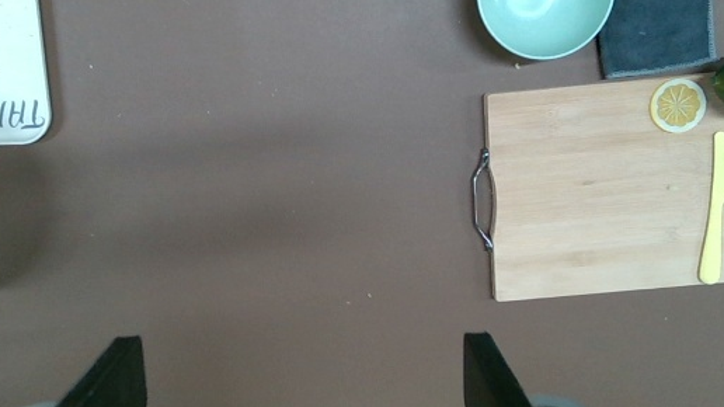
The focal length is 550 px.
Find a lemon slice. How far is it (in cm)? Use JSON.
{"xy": [679, 100], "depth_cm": 57.1}
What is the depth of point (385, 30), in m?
0.58
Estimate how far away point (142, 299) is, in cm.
62.7
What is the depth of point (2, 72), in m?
0.58
